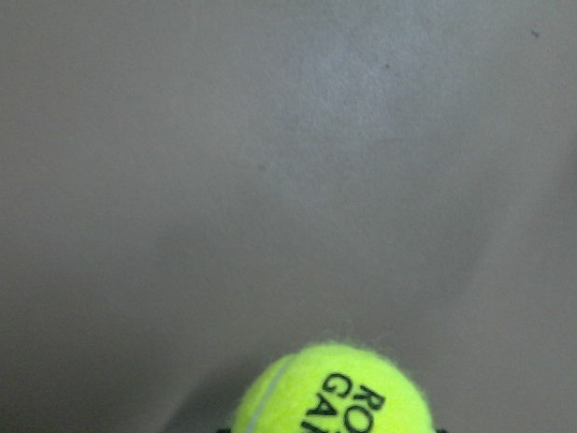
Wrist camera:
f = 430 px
> Need to know the nearer one: the point at 65,389 or the point at 416,329.
the point at 65,389
> In this picture, how far from the camera is the point at 457,158? A rough figure will do.
222 millimeters
> What's the distance from my viewpoint to the point at 157,300? A rough figure will do.
195 millimeters
> How far apart are the point at 269,209 and the point at 288,345 in real space, point to point? A rough figure will do.
65 millimeters
> need distance the point at 457,158 to the point at 272,189
A rough figure will do.
98 millimeters
> Please report the distance between the lens and the point at 288,345. A rough figure will do.
205 millimeters
